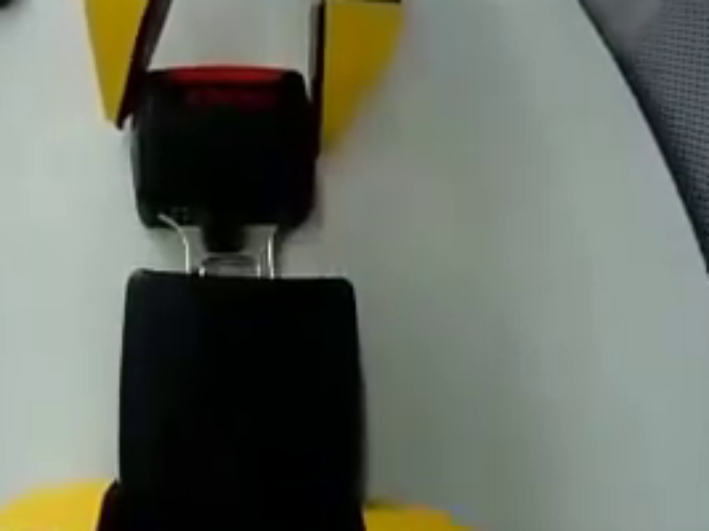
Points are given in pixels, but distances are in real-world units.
Point (678, 436) lies at a distance from point (521, 126) of about 5 inches.
The depth of point (521, 126) is 8 inches.
Measured from the camera, point (306, 234) is 6 inches away.
In the depth comparison of point (466, 261) and point (699, 136), the closer one is point (466, 261).
The depth of point (678, 436) is 7 inches.
Point (468, 471) has a depth from the camera of 6 inches.
The z-distance from the camera to point (614, 452) is 6 inches.
The distance of point (468, 471) from point (699, 136) is about 8 inches.
